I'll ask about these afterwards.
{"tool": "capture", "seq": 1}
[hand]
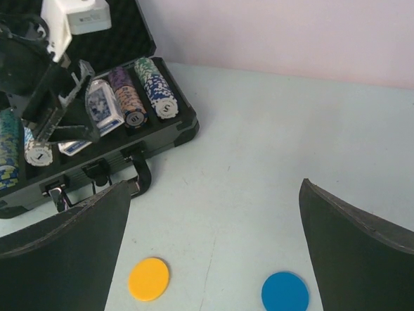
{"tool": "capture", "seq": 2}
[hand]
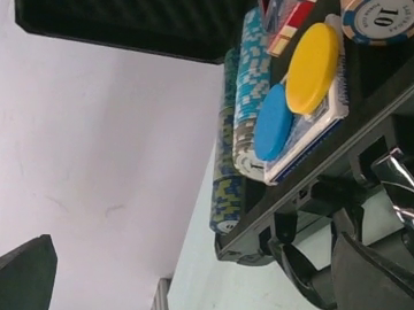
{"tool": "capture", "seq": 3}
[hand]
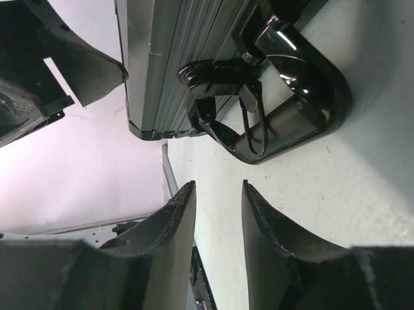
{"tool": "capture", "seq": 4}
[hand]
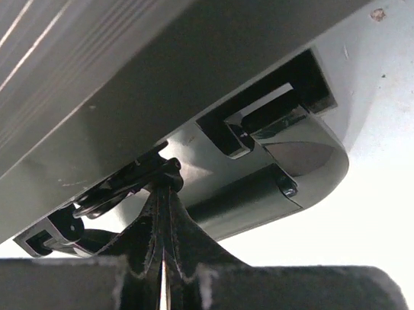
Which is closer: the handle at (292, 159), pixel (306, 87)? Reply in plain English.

Of pixel (306, 87) and the handle at (292, 159), the one nearer the lens is pixel (306, 87).

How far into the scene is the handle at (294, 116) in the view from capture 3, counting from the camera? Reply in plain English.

Relative to the camera, the handle at (294, 116) in the view from capture 3 sits at a depth of 14.3 cm.

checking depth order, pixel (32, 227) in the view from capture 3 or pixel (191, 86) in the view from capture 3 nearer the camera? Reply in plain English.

Of pixel (32, 227) in the view from capture 3 and pixel (191, 86) in the view from capture 3, the shallower in depth is pixel (191, 86) in the view from capture 3.

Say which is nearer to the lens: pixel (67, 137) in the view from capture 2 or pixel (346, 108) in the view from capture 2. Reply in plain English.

Between pixel (346, 108) in the view from capture 2 and pixel (67, 137) in the view from capture 2, the nearer to the camera turns out to be pixel (346, 108) in the view from capture 2.

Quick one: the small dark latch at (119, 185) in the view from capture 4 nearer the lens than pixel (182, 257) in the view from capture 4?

No.

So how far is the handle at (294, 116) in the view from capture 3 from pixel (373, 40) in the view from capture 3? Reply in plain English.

The Euclidean distance from the handle at (294, 116) in the view from capture 3 to pixel (373, 40) in the view from capture 3 measures 4.8 cm.

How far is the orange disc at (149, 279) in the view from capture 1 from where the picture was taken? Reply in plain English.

The distance between the lens and the orange disc at (149, 279) in the view from capture 1 is 36.4 cm.

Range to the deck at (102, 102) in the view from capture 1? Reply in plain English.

Looking through the camera, the deck at (102, 102) in the view from capture 1 is about 41.9 cm away.

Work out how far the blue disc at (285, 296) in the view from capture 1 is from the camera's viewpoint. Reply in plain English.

Along the camera's viewing axis, the blue disc at (285, 296) in the view from capture 1 is 32.4 cm out.

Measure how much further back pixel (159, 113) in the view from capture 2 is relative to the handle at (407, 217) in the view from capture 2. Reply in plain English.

Subtracting the depth of the handle at (407, 217) in the view from capture 2 from that of pixel (159, 113) in the view from capture 2 gives 58.0 cm.

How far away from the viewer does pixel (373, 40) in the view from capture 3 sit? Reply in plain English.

The distance between the lens and pixel (373, 40) in the view from capture 3 is 11.6 cm.

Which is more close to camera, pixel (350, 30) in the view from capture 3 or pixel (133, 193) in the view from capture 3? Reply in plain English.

When pixel (350, 30) in the view from capture 3 and pixel (133, 193) in the view from capture 3 are compared by distance to the camera, the closer is pixel (350, 30) in the view from capture 3.

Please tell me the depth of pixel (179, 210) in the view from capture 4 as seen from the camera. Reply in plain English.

The camera sees pixel (179, 210) in the view from capture 4 at a depth of 11.2 cm.

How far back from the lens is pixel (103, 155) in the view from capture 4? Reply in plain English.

The distance from the camera to pixel (103, 155) in the view from capture 4 is 6.0 cm.

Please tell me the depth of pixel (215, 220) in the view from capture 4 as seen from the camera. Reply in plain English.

Looking through the camera, pixel (215, 220) in the view from capture 4 is about 14.1 cm away.

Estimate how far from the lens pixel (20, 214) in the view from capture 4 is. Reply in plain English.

The estimated depth of pixel (20, 214) in the view from capture 4 from the camera is 7.5 cm.

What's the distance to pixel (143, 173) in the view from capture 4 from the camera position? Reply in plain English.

The range from the camera to pixel (143, 173) in the view from capture 4 is 11.9 cm.

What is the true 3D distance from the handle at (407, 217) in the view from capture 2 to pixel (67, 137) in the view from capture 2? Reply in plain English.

From the handle at (407, 217) in the view from capture 2 to pixel (67, 137) in the view from capture 2 it is 65.1 cm.

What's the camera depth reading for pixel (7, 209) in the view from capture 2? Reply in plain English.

Pixel (7, 209) in the view from capture 2 is at a depth of 81.5 cm.

